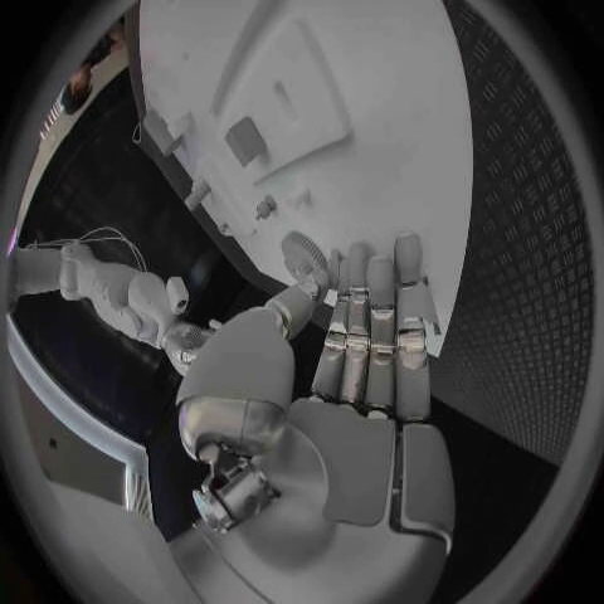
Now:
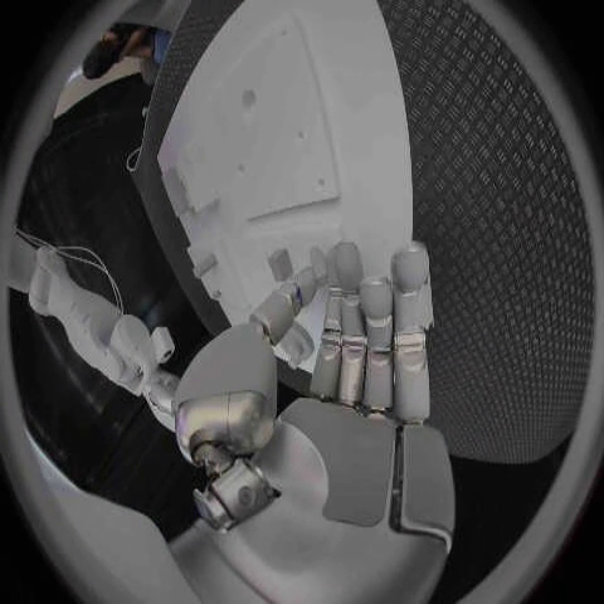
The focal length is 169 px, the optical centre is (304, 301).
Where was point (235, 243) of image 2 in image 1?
[218, 154]
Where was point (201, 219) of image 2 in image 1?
[191, 148]
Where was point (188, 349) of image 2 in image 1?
[231, 297]
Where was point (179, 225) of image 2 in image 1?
[183, 169]
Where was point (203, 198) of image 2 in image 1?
[173, 118]
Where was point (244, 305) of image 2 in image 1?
[247, 228]
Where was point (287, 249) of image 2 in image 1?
[250, 119]
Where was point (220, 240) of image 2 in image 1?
[206, 159]
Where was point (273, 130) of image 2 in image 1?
out of view
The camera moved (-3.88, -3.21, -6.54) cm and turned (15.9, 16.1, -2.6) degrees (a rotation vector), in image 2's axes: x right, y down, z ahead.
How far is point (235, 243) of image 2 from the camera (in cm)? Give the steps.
Same point in image 1: (218, 154)
Lens distortion: too large to triangulate
Depth by eye ≈ 21.0 cm
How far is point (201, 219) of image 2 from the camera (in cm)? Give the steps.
Same point in image 1: (191, 148)
Lens distortion: too large to triangulate
Depth by eye ≈ 22.7 cm
